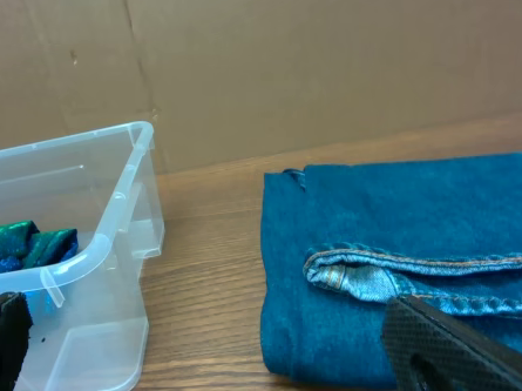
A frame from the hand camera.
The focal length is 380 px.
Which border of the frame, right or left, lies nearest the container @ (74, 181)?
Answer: left
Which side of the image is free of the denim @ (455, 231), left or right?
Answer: left
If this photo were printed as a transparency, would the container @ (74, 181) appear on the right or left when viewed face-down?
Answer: right
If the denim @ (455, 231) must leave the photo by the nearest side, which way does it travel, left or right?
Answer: right
